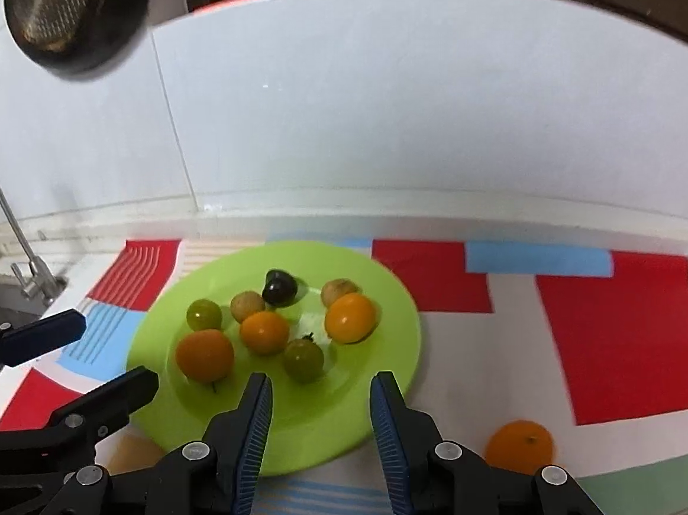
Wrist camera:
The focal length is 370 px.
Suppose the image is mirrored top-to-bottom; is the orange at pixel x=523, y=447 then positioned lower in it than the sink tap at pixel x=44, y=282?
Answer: No.
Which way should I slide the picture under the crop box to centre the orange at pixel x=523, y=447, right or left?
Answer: Left.
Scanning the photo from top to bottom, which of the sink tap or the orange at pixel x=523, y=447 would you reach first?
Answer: The sink tap.
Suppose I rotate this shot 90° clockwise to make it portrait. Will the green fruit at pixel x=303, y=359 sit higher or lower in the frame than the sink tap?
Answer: Lower.
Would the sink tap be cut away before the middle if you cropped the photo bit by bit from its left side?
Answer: Yes.
